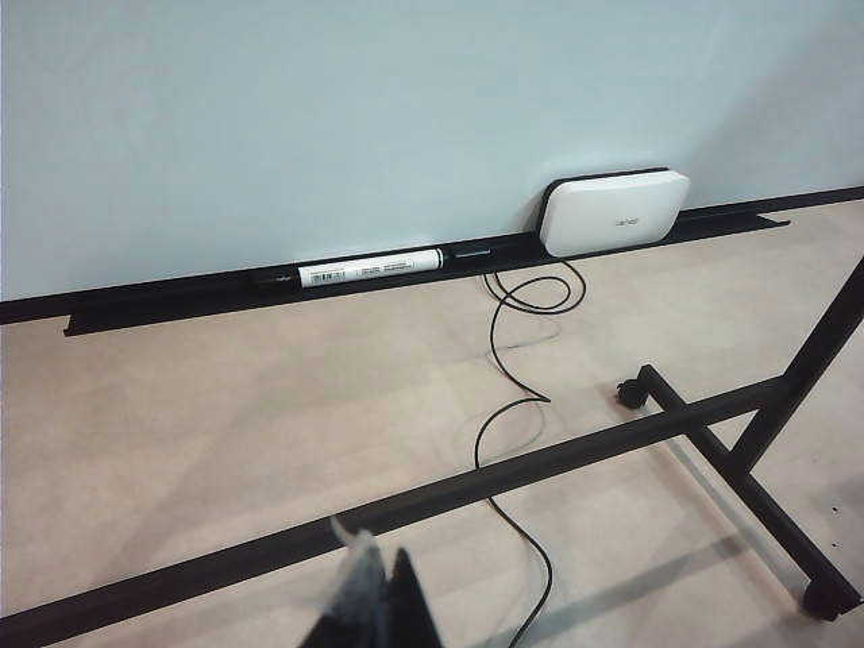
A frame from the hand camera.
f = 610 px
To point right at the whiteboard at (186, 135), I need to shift 0.140 metres left and 0.004 metres up.
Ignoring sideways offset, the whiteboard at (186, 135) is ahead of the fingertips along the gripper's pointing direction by 0.293 metres.
